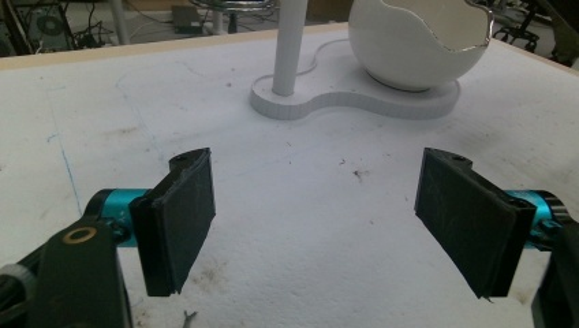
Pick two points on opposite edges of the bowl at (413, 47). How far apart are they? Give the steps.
Actual span ≈ 12.4 cm
Edge pixels: (351, 45), (488, 45)
Apparent span = 488 − 351 = 137 px
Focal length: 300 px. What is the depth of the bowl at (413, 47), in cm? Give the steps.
Distance = focal length × actual span ÷ apparent span = 300 × 12.4 ÷ 137 = 27.2 cm
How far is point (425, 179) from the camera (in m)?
0.100
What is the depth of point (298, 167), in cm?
22.1
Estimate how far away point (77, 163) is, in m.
0.194
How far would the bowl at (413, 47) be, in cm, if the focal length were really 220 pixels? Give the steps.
Distance = focal length × actual span ÷ apparent span = 220 × 12.4 ÷ 137 = 19.9 cm
